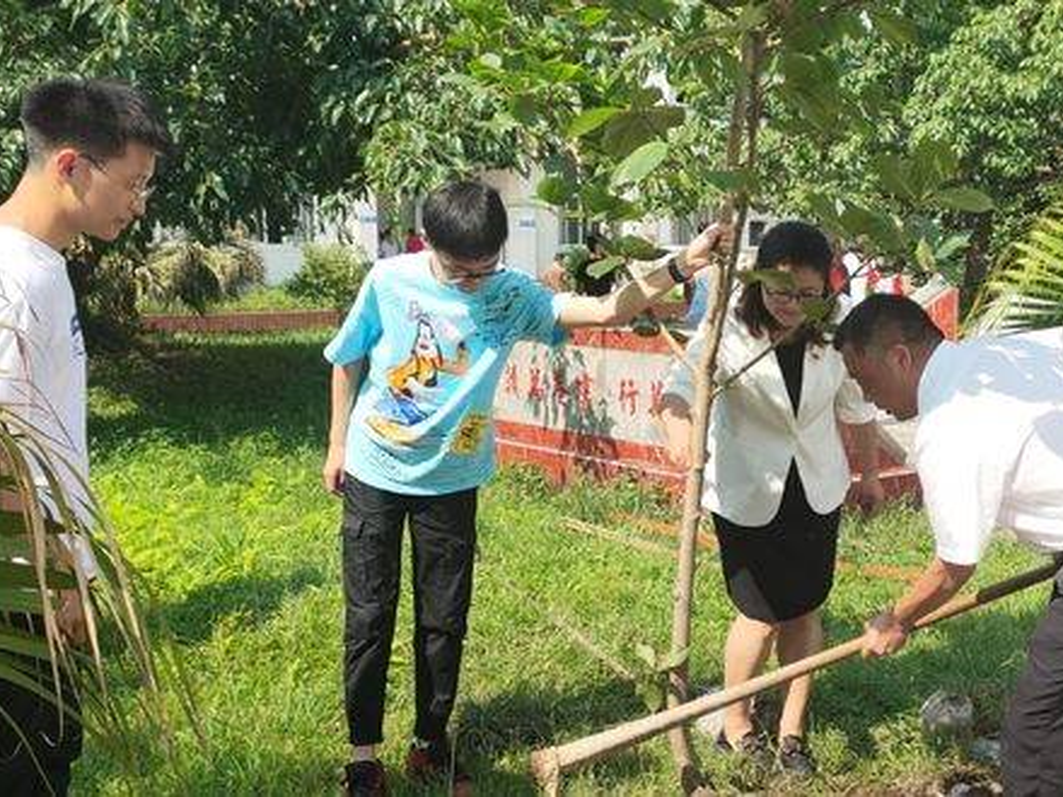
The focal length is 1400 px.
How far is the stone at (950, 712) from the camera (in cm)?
369.3
